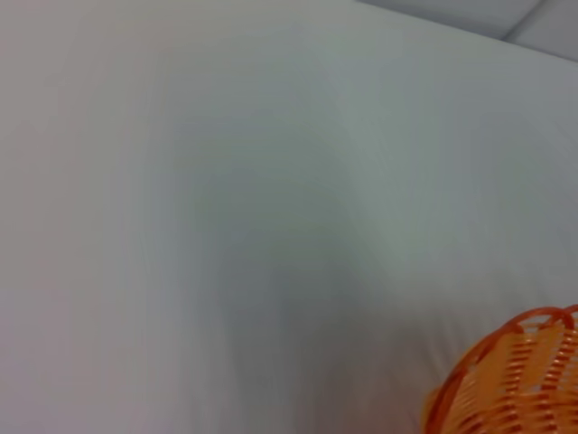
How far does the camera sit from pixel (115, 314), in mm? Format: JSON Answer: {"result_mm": 200}
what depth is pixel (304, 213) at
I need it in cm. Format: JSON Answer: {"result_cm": 26.9}
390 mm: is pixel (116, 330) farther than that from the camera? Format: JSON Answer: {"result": false}
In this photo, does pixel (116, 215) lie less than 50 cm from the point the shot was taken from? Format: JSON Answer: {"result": true}
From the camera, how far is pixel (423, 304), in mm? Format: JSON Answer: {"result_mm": 280}
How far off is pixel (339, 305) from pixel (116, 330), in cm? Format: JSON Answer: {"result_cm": 10.2}
